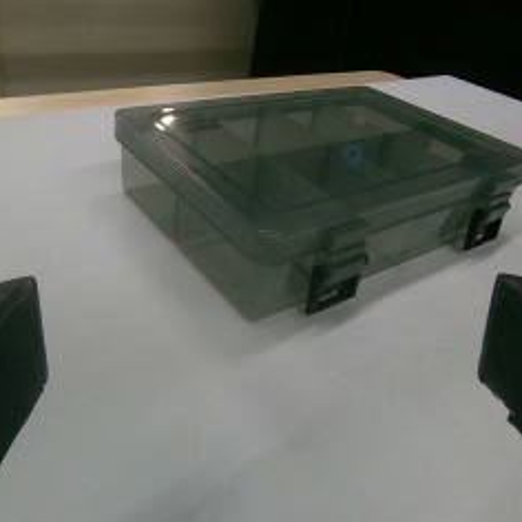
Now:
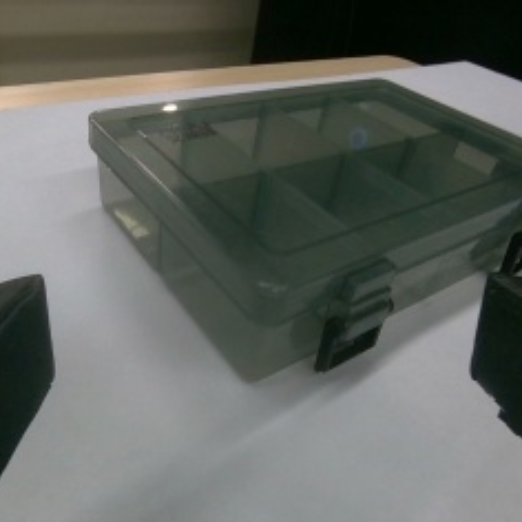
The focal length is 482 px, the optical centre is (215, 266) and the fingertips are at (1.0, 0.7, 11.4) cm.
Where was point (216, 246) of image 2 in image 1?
[225, 206]
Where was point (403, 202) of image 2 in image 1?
[376, 179]
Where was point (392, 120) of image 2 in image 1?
[373, 120]
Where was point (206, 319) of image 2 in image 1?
[215, 274]
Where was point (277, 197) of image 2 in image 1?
[274, 175]
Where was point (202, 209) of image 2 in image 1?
[213, 181]
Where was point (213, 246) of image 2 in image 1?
[222, 207]
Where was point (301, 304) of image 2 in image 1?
[293, 249]
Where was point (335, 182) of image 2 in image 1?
[323, 168]
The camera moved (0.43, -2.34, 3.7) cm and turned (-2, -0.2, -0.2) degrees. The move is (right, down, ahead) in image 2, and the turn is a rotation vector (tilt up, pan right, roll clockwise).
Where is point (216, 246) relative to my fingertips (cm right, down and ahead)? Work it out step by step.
Same point in image 1: (225, 206)
Lens distortion: small
Without the rotation = (225, 206) rotated by (2, 0.2, 0.2) degrees = (227, 189)
Disparity in y = 189 − 246 = -57 px
Pixels from centre = 189 − 266 = -77 px
Depth = (focal length × move down − pixels from centre × move ahead) ÷ disparity = (482 × (-2.34) − (-77) × 3.7) ÷ (-57) = (-1127.88 − (-284.9)) ÷ (-57) = -842.98 ÷ (-57) = 14.8 cm
Right of the camera = (x − centre x) × depth ÷ focal length = (216 − 215) × 14.8 ÷ 482 = 0.0 cm
Down from the camera = (y − centre y) × depth ÷ focal length = (246 − 266) × 14.8 ÷ 482 = -0.6 cm
Offset = (right, down, depth) − fingertips = (0.0, -0.6, 14.8) − (1.0, 0.7, 11.4) = (-1.0, -1.3, 3.4) cm
Between the fingers? no
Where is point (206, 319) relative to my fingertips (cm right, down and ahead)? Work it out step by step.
Same point in image 1: (215, 274)
Lens distortion: small
Without the rotation = (215, 274) rotated by (2, 0.2, 0.2) degrees = (217, 257)
Disparity in y = 257 − 319 = -62 px
Pixels from centre = 257 − 266 = -9 px
Depth = (focal length × move down − pixels from centre × move ahead) ÷ disparity = (482 × (-2.34) − (-9) × 3.7) ÷ (-62) = (-1127.88 − (-33.3)) ÷ (-62) = -1094.58 ÷ (-62) = 17.7 cm
Right of the camera = (x − centre x) × depth ÷ focal length = (206 − 215) × 17.7 ÷ 482 = -0.3 cm
Down from the camera = (y − centre y) × depth ÷ focal length = (319 − 266) × 17.7 ÷ 482 = 1.9 cm
Offset = (right, down, depth) − fingertips = (-0.3, 1.9, 17.7) − (1.0, 0.7, 11.4) = (-1.3, 1.2, 6.3) cm
Between the fingers? no
